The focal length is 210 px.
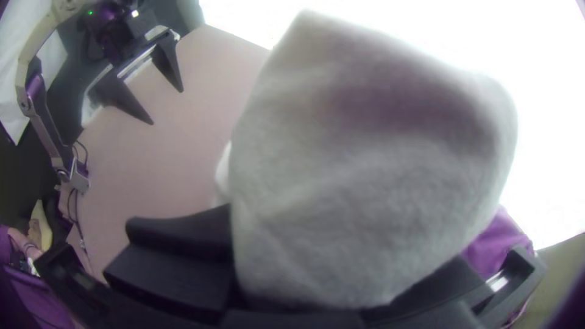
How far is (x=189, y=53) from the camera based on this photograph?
58.4 centimetres

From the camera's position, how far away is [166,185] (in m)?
0.352

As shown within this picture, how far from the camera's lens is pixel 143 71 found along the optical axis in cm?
58.9

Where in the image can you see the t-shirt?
(371, 165)

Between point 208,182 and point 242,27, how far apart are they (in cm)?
63.4

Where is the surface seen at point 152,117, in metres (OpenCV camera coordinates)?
(-0.369, -0.059, 0.455)

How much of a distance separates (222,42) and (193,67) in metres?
0.124

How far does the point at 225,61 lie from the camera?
20.64 inches

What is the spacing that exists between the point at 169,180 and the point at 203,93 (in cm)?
22.5

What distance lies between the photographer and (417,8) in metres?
0.290

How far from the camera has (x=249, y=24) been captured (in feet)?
2.194

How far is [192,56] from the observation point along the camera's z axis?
22.46 inches

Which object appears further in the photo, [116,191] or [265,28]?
[265,28]

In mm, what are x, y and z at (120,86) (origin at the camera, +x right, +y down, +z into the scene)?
(-211, -65, 186)

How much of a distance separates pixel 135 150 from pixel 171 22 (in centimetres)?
140.8

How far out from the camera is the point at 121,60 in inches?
7.49

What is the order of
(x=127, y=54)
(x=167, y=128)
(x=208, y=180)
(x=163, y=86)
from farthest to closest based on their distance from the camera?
1. (x=163, y=86)
2. (x=167, y=128)
3. (x=208, y=180)
4. (x=127, y=54)

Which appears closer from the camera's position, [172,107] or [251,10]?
[172,107]
